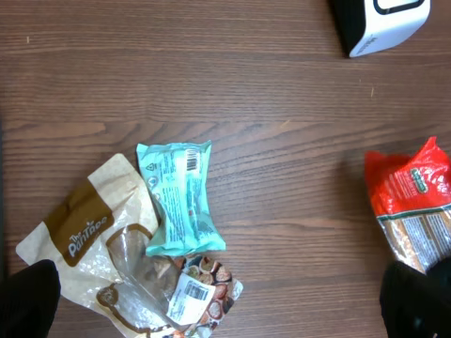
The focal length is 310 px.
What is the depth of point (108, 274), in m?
0.31
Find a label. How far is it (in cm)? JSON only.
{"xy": [192, 297], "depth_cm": 30.5}
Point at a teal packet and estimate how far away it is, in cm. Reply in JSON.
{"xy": [173, 163], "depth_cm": 33.5}
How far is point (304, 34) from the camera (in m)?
0.40
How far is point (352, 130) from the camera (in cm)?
40.0
